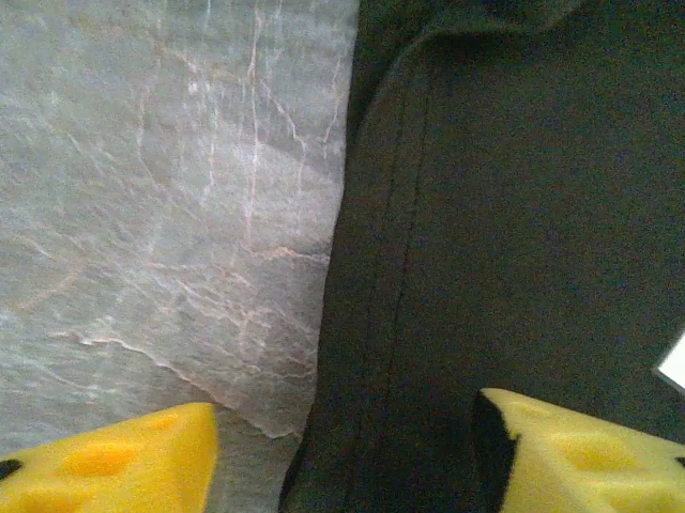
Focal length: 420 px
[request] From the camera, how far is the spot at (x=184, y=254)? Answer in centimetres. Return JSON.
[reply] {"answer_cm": 10.2}
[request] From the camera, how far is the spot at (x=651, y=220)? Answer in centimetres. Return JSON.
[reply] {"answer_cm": 10.9}
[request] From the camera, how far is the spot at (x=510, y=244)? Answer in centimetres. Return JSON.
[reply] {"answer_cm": 10.6}
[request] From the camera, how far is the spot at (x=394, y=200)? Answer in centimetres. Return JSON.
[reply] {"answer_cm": 10.5}
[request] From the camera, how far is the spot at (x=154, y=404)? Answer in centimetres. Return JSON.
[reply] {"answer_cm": 9.9}
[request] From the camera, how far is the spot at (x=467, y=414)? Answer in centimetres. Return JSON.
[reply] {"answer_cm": 10.2}
